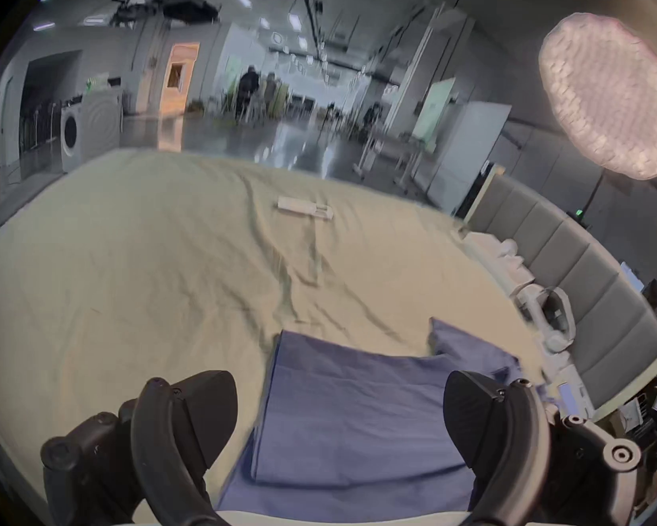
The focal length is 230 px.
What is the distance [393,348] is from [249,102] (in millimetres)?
6152

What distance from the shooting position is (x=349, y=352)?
29.8 cm

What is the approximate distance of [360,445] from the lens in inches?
7.67

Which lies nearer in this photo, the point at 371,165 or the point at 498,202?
the point at 498,202

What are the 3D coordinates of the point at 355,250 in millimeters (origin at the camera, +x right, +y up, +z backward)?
(62, 30, -523)

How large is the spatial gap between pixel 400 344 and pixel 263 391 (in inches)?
8.79

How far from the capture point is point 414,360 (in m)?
0.311

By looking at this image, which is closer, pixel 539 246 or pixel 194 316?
pixel 194 316

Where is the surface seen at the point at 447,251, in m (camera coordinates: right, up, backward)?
(0.396, 0.042, -0.688)

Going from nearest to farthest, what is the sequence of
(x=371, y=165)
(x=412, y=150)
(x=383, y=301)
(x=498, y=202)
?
(x=383, y=301) → (x=498, y=202) → (x=412, y=150) → (x=371, y=165)

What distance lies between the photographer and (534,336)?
1.483ft

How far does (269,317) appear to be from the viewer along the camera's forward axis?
1.025 feet

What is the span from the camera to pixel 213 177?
63.4 centimetres

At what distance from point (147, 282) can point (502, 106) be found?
3.408 m

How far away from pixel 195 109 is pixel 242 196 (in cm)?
658.6

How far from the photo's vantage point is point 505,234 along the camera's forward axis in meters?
0.816

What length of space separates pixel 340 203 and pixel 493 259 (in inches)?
22.28

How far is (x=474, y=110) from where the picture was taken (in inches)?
91.90

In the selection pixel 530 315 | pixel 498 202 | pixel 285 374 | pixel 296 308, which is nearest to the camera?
pixel 285 374

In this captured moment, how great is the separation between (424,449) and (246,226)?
1.658ft

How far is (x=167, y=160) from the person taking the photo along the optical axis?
67.6 centimetres

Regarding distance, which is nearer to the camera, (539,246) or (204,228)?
(204,228)

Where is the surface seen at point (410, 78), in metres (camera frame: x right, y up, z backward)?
(1.886, 4.529, -4.070)
